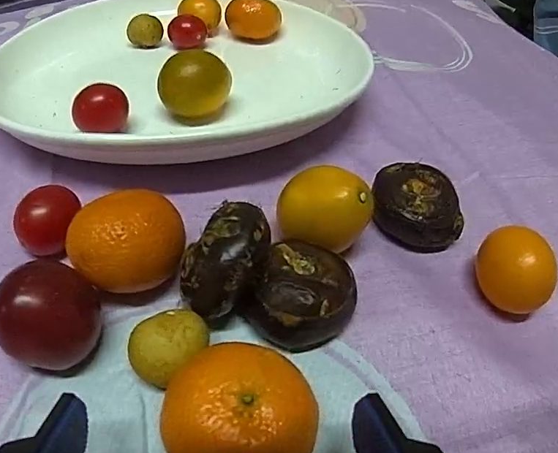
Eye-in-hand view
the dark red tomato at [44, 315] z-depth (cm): 12
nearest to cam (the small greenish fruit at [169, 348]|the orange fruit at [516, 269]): small greenish fruit
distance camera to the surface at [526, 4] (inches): 37
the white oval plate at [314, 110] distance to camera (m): 0.21
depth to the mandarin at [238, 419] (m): 0.10
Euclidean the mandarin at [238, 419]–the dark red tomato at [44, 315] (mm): 70
